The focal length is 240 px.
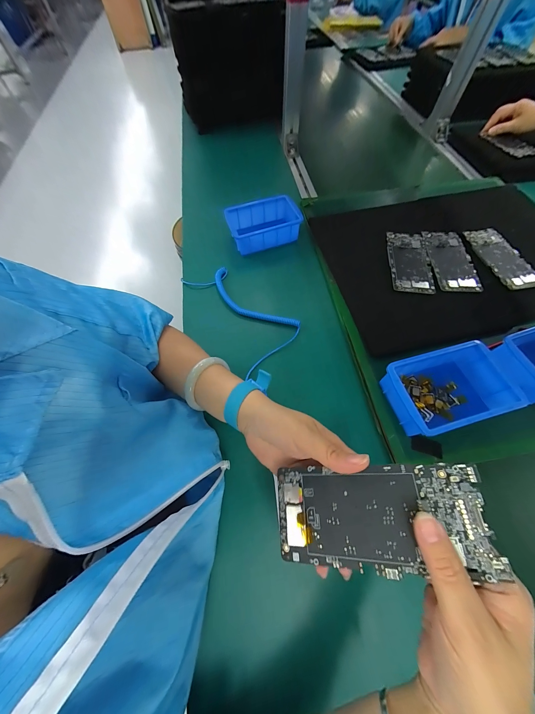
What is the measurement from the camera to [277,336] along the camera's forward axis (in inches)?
22.72

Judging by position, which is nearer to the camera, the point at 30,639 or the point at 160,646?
the point at 30,639

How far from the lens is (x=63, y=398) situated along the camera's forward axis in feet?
0.568

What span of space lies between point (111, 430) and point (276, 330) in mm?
410

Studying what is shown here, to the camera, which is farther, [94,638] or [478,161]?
[478,161]

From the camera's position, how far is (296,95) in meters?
0.574

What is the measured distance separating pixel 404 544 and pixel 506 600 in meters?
0.056

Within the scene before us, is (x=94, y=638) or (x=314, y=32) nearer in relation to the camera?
(x=94, y=638)

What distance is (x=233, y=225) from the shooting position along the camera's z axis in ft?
1.822

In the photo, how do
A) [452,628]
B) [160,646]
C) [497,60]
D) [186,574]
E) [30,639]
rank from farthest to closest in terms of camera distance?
[497,60]
[186,574]
[160,646]
[452,628]
[30,639]

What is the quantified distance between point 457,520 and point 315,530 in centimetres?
10.5

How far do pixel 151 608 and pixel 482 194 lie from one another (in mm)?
899

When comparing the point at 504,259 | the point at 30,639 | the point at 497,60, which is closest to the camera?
the point at 30,639

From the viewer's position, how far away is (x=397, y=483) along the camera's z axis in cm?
19.3

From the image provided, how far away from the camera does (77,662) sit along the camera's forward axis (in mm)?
118

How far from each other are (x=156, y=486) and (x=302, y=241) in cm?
51.4

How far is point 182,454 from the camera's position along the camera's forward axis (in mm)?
256

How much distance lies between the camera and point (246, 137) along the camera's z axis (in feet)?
2.473

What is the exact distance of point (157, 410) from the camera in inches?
11.08

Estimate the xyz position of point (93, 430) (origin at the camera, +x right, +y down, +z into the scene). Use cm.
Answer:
(-14.4, 6.1, 19.9)

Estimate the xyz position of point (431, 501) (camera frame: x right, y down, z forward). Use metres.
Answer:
(0.123, 0.109, 0.181)

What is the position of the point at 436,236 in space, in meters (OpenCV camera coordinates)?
(0.341, -0.242, 0.484)

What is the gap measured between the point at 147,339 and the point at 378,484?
0.973 ft
